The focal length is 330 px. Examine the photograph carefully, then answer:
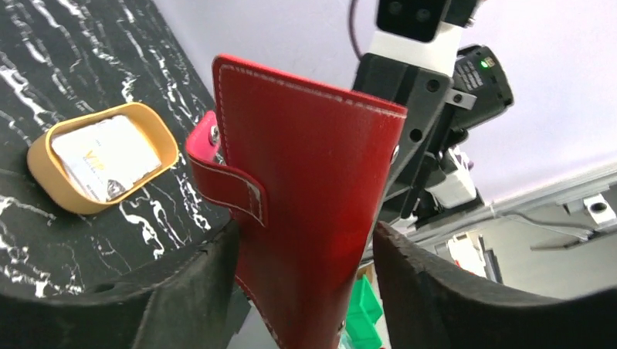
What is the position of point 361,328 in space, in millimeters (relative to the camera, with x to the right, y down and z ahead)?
(140, 404, 863)

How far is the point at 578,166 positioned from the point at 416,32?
0.729 m

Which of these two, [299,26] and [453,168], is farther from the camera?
[299,26]

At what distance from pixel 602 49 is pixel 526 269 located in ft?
9.003

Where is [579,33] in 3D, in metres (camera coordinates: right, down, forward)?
(0.501, -0.260, 0.614)

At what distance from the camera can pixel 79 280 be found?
1.137 feet

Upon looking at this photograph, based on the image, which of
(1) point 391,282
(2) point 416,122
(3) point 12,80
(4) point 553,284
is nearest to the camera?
(1) point 391,282

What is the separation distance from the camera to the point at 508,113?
2.290 feet

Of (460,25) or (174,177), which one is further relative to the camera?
(174,177)

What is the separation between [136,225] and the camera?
43.8 cm

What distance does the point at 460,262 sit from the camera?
82.4 centimetres

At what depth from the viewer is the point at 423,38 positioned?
0.212 meters

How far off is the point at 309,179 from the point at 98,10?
614mm

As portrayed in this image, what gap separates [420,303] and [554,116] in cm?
79.3

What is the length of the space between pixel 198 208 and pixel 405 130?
0.444 meters

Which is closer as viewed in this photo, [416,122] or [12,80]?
[416,122]

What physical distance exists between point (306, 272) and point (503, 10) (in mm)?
706

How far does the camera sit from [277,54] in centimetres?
73.1

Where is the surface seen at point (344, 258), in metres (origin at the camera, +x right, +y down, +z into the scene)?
(0.012, 0.029, 0.115)

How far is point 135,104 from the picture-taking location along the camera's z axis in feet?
1.533

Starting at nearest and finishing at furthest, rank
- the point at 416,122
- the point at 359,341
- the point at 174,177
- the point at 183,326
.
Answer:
1. the point at 183,326
2. the point at 416,122
3. the point at 174,177
4. the point at 359,341

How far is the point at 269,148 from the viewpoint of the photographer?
4.16 inches

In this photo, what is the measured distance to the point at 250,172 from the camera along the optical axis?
11.3 centimetres
